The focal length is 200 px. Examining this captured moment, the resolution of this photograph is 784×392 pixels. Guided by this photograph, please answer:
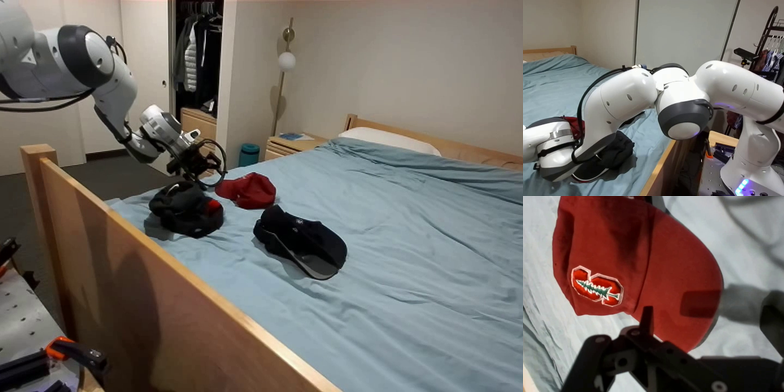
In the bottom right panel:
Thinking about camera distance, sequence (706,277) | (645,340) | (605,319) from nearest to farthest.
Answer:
1. (645,340)
2. (706,277)
3. (605,319)

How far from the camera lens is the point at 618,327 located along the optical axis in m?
0.362

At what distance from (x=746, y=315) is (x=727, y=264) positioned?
45mm

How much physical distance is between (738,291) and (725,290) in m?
0.012

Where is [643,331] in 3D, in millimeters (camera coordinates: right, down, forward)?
(-6, 22, 120)

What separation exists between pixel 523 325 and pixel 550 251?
0.841m

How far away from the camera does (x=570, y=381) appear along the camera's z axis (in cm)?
8.3

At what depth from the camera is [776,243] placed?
127mm

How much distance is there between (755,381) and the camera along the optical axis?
0.079 m

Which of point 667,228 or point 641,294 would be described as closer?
point 667,228

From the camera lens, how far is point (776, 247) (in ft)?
0.419

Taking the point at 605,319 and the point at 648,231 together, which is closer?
the point at 648,231

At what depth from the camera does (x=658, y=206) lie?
19.9 centimetres

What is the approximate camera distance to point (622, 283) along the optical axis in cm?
19.8

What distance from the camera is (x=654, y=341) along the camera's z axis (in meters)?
0.105

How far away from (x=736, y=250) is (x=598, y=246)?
0.404 ft

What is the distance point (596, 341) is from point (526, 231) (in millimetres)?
703

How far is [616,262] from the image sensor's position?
19.1 centimetres

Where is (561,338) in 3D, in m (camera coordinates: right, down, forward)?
(-0.328, 0.159, 0.750)

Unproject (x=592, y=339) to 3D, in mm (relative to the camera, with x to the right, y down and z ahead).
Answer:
(-32, 24, 109)

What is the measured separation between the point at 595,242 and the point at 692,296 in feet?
0.339

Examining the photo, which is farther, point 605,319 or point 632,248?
point 605,319

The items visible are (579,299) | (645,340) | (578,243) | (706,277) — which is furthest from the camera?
(579,299)
